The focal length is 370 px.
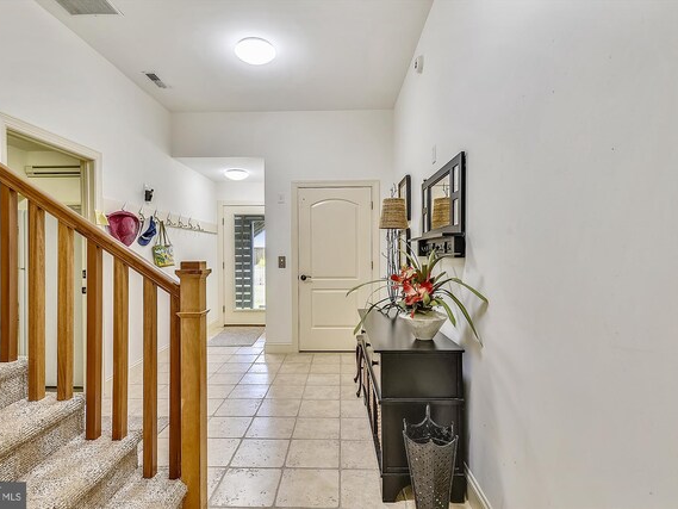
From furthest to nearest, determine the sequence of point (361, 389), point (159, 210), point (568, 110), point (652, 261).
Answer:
1. point (159, 210)
2. point (361, 389)
3. point (568, 110)
4. point (652, 261)

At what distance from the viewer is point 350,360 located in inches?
158

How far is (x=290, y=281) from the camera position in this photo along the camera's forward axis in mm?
4239

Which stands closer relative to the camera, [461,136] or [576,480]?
[576,480]

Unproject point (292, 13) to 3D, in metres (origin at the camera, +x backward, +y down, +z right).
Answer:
(-2.46, -1.59, -0.31)

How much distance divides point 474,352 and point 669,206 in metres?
1.13

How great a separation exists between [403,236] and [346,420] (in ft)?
5.47

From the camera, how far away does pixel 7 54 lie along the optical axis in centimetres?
207

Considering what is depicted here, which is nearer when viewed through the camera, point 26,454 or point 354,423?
point 26,454

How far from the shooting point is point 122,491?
144 cm

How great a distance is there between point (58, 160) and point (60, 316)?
2.22 meters

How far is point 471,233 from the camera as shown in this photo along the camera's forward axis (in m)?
1.76

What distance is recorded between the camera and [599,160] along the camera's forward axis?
0.92m

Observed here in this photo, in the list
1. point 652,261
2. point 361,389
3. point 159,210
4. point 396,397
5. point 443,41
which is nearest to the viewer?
point 652,261

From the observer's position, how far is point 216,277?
18.6 ft

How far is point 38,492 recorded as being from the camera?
1.19 meters

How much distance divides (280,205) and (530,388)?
133 inches

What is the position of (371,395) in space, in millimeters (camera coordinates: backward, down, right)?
(-2245, 844, 190)

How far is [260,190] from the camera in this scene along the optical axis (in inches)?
226

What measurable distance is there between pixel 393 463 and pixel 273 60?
118 inches

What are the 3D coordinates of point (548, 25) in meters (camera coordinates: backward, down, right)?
(-1.12, -0.67, 0.61)

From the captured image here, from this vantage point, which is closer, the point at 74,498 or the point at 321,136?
the point at 74,498

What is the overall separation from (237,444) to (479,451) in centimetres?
143
